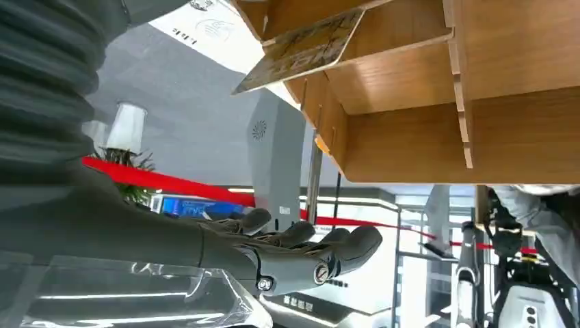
How much distance separates the camera from the surface at [506, 18]? Tell me briefly.
15.8 centimetres from the camera.
Distance from the surface at [486, 179] to the surface at [440, 139]? Answer in a sentence.
It comes to 4.0 centimetres.
Is the surface at [488, 83] farther from the camera than the surface at [405, 123]?
no
Estimate the camera's range to the surface at [475, 279]. Tell me briefly.
Around 159.9 centimetres.
